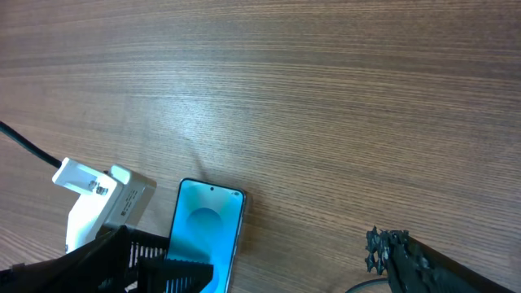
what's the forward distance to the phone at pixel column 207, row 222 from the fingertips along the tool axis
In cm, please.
Moving straight along its axis, the tool tip reaches the level of the phone at pixel column 207, row 222 after 13.5 centimeters.

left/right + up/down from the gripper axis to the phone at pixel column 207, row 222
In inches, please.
The in-plane displacement from the gripper axis to the phone at pixel column 207, row 222 amounts to 2.0 inches left and 4.2 inches down.

